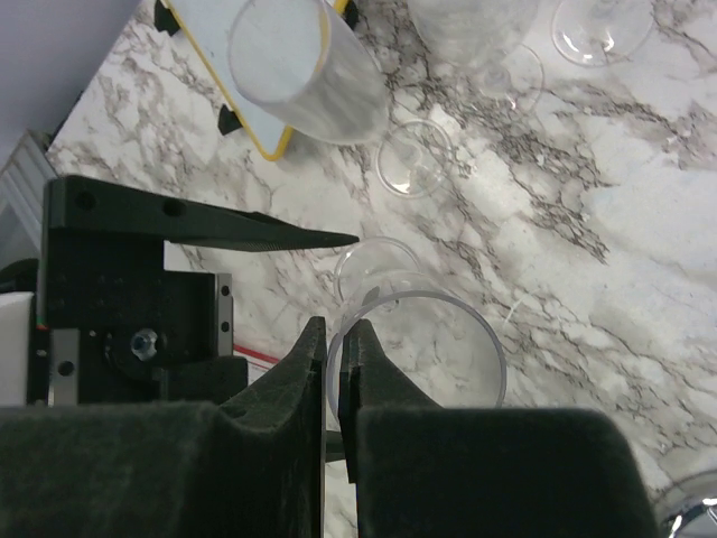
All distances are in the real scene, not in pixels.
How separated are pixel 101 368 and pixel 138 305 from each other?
31mm

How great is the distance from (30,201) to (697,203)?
2.408ft

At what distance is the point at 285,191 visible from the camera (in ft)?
1.41

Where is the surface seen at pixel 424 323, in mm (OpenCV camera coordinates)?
(49, 41, 343)

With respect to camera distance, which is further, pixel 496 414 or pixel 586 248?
pixel 586 248

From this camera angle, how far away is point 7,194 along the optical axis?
604 millimetres

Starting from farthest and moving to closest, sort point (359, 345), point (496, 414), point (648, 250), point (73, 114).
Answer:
point (73, 114) > point (648, 250) > point (359, 345) > point (496, 414)

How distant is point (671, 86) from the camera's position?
0.31 m

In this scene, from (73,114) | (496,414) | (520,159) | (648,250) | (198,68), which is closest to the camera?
(496,414)

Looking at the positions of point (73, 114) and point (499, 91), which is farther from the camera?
point (73, 114)

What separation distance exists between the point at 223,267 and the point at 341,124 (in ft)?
0.92

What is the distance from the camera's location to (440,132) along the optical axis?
14.58 inches

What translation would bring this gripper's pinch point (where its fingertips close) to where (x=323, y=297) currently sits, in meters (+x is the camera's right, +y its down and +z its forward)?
(-0.028, 0.007, 0.265)

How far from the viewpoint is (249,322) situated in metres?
0.45

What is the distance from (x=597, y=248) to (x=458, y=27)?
19.8cm

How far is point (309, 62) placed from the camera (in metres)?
0.18

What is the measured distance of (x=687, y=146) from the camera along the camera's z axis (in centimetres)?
30.3

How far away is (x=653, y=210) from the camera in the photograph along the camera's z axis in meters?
0.31

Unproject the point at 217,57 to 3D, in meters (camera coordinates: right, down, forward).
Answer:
(-0.135, -0.202, 0.415)

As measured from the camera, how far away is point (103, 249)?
7.39 inches

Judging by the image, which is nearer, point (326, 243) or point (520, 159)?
point (326, 243)

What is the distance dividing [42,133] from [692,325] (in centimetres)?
76.3

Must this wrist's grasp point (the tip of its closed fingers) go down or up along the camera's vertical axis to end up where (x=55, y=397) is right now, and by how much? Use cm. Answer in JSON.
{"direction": "down", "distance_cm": 3.3}

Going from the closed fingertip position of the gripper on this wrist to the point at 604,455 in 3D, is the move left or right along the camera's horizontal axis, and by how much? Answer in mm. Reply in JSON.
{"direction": "right", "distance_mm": 25}

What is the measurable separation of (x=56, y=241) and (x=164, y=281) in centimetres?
4.8

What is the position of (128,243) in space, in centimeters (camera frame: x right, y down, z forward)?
(-10.4, -1.2, 19.6)

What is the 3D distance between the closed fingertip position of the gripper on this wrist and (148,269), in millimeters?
107
